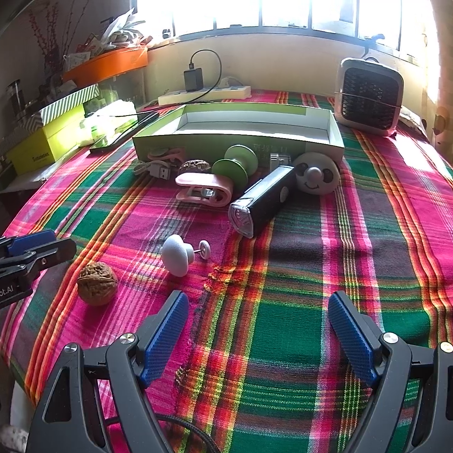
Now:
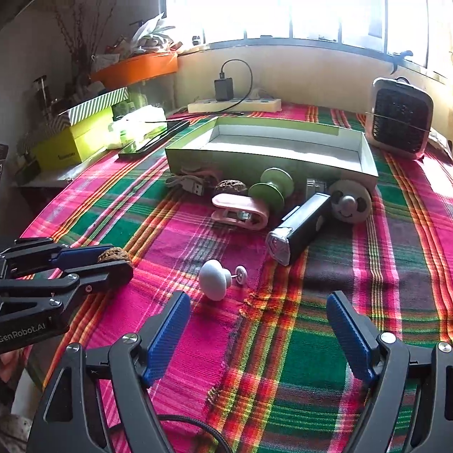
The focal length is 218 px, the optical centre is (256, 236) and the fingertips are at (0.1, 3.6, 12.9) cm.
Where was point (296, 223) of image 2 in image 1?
[258, 194]
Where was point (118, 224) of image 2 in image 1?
[89, 214]
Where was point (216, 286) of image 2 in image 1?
[177, 261]
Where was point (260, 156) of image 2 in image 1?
[225, 136]
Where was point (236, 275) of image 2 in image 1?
[199, 249]
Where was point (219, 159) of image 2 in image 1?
[184, 142]
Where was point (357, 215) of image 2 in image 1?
[324, 186]
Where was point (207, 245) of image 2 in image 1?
[172, 224]
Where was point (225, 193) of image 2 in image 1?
[189, 172]
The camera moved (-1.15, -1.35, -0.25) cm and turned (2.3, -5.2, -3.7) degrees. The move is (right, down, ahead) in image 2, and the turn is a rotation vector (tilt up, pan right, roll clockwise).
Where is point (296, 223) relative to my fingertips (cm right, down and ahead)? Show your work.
In image 1: (258, 194)
Lens distortion: small
Corrected for the turn = (258, 194) rotated by (-2.3, 5.2, 3.7) degrees = (280, 204)
Parallax in y = 204 - 223 = -19 px
Pixels from centre = 204 - 236 = -32 px
Depth = (focal length * move down - pixels from centre * move ahead) / parallax = (218 * (-1.35) - (-32) * (-0.25)) / (-19) = (-294.3 - 8) / (-19) = -302.3 / (-19) = 15.9 cm
Right of the camera = (x - centre x) * depth / focal length = (296 - 256) * 15.9 / 218 = 2.9 cm
Down from the camera = (y - centre y) * depth / focal length = (223 - 236) * 15.9 / 218 = -0.9 cm
Offset = (right, down, depth) - fingertips = (2.9, -0.9, 15.9) - (0.1, 3.6, 12.9) = (2.8, -4.5, 3.0) cm
Would closing now pinch that exact spot? no
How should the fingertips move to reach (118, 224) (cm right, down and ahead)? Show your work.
In image 1: (89, 214)
Lens distortion: too large to triangulate
Depth: about 19.7 cm
Right of the camera: about -14.5 cm
Down from the camera: about -1.4 cm
Offset = (right, down, depth) - fingertips = (-14.5, -1.4, 19.7) - (0.1, 3.6, 12.9) = (-14.6, -5.0, 6.8) cm
Would closing now pinch that exact spot? no
